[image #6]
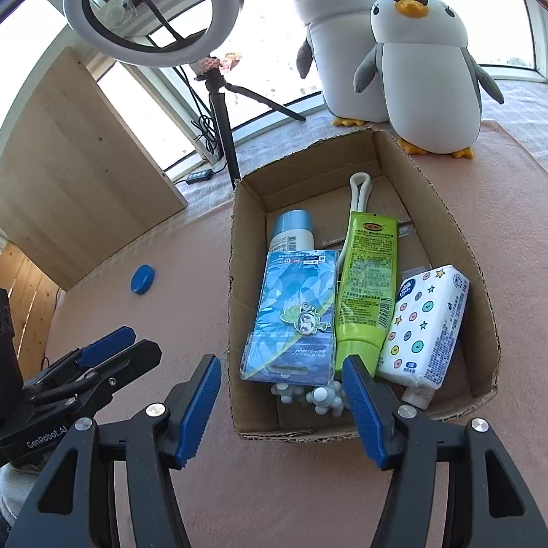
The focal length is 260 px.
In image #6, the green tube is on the right.
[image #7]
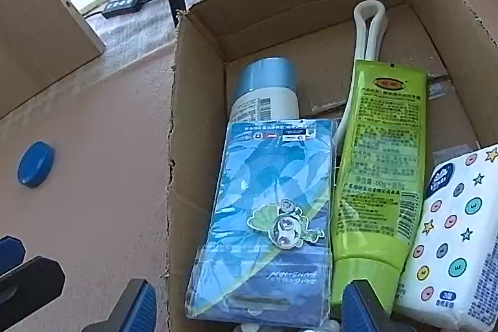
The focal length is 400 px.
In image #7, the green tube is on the right.
